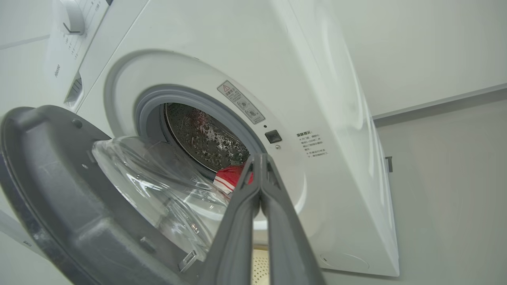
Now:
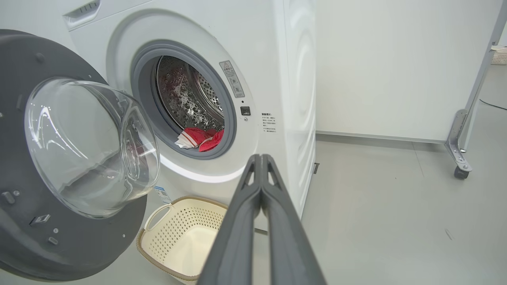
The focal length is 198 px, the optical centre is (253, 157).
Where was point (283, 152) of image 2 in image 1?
[349, 177]
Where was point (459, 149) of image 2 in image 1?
out of view
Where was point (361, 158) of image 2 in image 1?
[456, 134]
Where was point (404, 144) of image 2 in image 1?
out of view
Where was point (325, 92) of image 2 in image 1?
[374, 68]
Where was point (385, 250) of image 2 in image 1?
out of view
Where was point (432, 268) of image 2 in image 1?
out of view
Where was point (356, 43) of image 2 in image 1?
out of view
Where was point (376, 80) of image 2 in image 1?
[442, 26]
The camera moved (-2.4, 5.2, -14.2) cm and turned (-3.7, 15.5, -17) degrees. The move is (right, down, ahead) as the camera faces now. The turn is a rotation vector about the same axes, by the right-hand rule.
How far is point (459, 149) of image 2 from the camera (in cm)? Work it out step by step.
In image 1: out of view, so can't triangulate
Depth ≈ 85.6 cm
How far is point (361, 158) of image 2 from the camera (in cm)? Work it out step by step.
In image 1: (456, 134)
Lens distortion: too large to triangulate
Depth ≈ 100.8 cm
